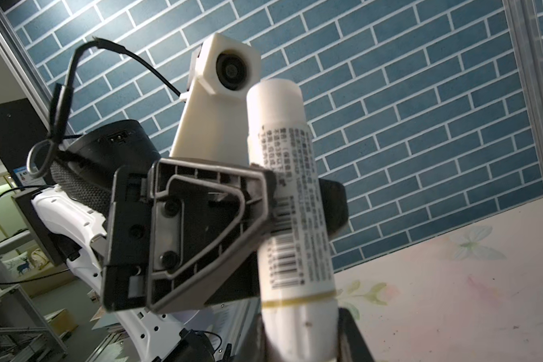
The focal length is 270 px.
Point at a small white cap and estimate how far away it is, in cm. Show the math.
Location: (274, 97)
Edges: (247, 109), (302, 100)
Apparent size = √((302 - 247)² + (109 - 100)²) = 56 px
Real size ≈ 2.2 cm
Depth = focal length × real size / apparent size = 270 × 2.2 / 56 = 10.6 cm
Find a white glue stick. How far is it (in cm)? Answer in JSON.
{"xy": [298, 301], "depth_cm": 8.1}
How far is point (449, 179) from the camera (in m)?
0.645
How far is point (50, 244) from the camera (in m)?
0.367
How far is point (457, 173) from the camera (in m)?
0.640
